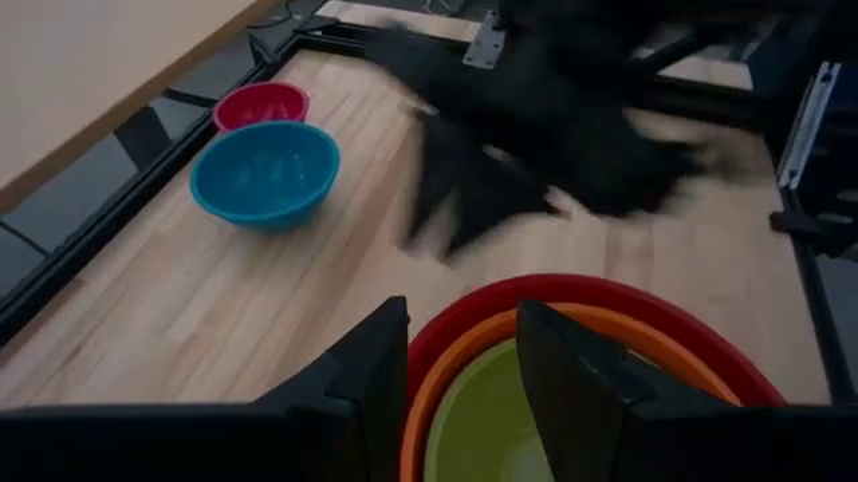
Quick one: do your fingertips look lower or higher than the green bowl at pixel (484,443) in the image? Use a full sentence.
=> The fingertips are higher in the image.
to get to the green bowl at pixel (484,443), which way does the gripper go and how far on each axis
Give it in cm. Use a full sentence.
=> Relative to the gripper's fingertips, the green bowl at pixel (484,443) is positioned 2.4 centimeters to the right, 16.5 centimeters down and 12.7 centimeters forward.
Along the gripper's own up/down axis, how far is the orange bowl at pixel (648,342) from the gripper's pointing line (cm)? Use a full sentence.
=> In tool coordinates, the vertical delta from the gripper's pointing axis to the orange bowl at pixel (648,342) is 10.7 centimeters down.
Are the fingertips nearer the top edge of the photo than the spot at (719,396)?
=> Yes.
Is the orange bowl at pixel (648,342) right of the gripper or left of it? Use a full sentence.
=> The orange bowl at pixel (648,342) lies to the gripper's right.
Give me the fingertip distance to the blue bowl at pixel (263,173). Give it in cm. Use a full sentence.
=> The blue bowl at pixel (263,173) lies roughly 44.7 centimeters from the fingertips.
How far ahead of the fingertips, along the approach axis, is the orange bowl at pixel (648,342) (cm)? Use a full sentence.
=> The remaining forward travel before the fingers are even with the orange bowl at pixel (648,342) is 15.8 centimeters.
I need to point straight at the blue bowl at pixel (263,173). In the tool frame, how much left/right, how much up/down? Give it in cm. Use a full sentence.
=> To center the blue bowl at pixel (263,173) on the tool axis, the gripper moves 20.5 centimeters to the left and 3.6 centimeters down.
